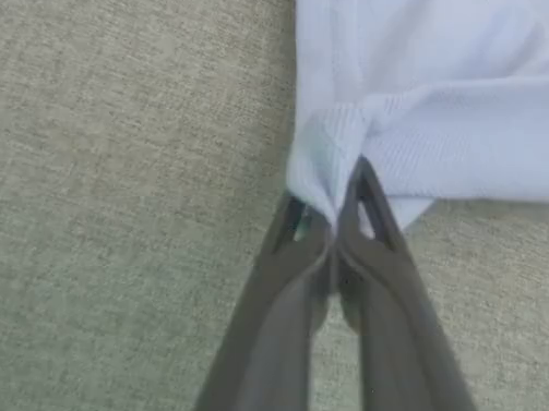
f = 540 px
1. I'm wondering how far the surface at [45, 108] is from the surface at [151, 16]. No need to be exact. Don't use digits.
four centimetres
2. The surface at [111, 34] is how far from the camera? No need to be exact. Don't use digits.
fourteen centimetres
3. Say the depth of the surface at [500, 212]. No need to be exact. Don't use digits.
seventeen centimetres
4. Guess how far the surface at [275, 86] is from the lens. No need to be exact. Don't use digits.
sixteen centimetres
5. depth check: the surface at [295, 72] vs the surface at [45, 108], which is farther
the surface at [295, 72]
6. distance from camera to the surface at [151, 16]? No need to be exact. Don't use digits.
fifteen centimetres
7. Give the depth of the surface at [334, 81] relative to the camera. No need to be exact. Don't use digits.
fifteen centimetres
